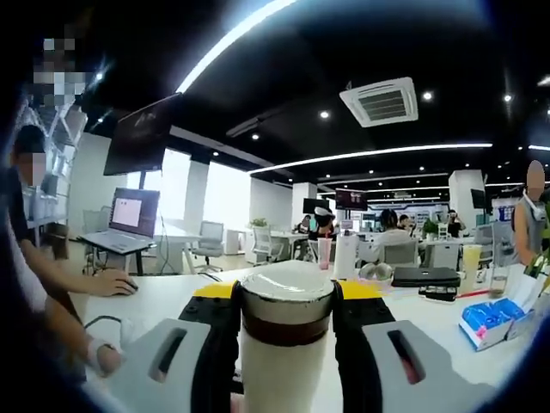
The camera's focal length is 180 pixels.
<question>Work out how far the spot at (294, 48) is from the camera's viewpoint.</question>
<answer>Approx. 159.8 centimeters.</answer>
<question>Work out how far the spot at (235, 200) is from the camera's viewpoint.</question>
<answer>Approx. 518.8 centimeters.</answer>
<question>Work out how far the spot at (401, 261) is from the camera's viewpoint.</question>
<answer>Approx. 152.8 centimeters.</answer>
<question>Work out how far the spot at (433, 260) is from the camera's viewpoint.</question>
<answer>Approx. 177.7 centimeters.</answer>
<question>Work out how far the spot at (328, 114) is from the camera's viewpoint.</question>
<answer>Approx. 284.0 centimeters.</answer>
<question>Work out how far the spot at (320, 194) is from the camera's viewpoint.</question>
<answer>Approx. 586.9 centimeters.</answer>
